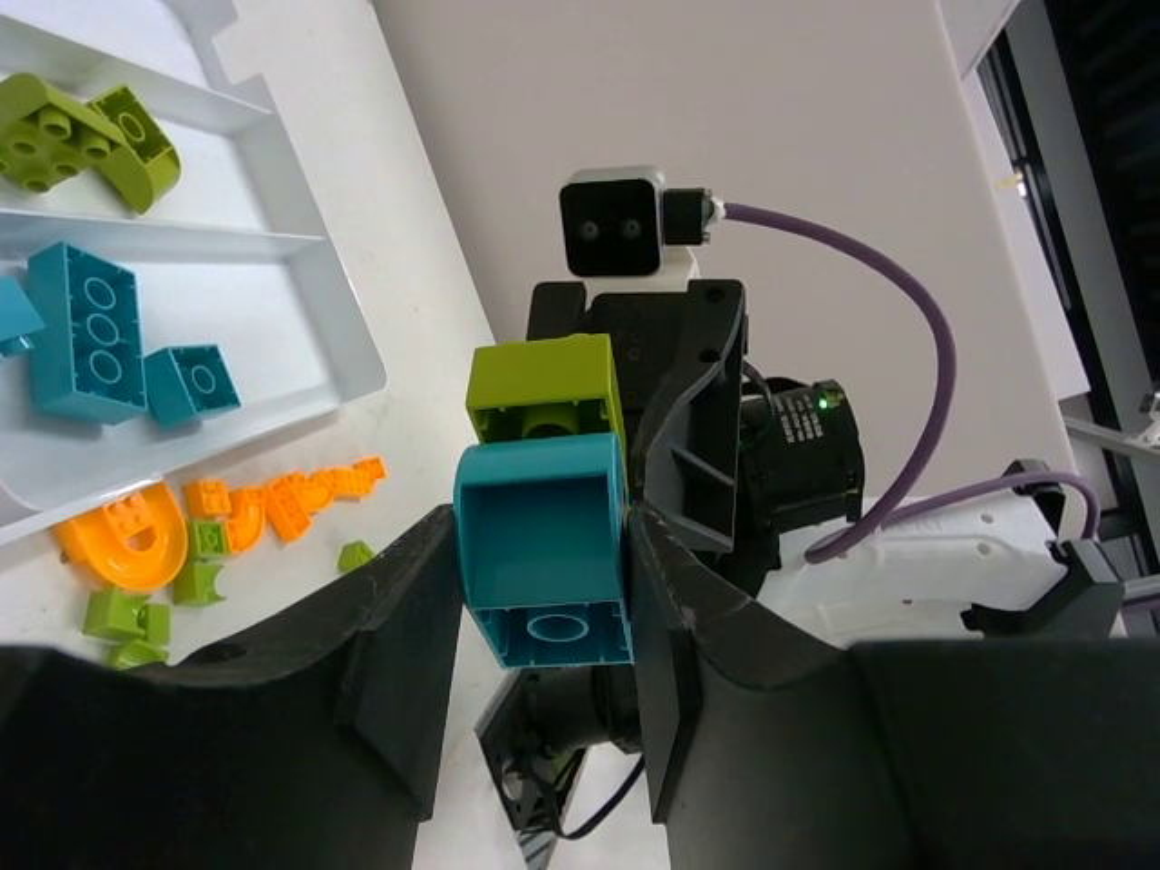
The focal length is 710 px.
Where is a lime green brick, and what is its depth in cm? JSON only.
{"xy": [550, 388], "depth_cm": 15.5}
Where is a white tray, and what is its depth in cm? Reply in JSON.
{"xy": [236, 263], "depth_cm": 40.0}
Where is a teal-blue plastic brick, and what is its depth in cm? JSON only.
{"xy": [537, 502], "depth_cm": 14.5}
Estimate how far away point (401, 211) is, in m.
0.656
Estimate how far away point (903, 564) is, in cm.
40.0
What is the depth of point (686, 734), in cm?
7.5
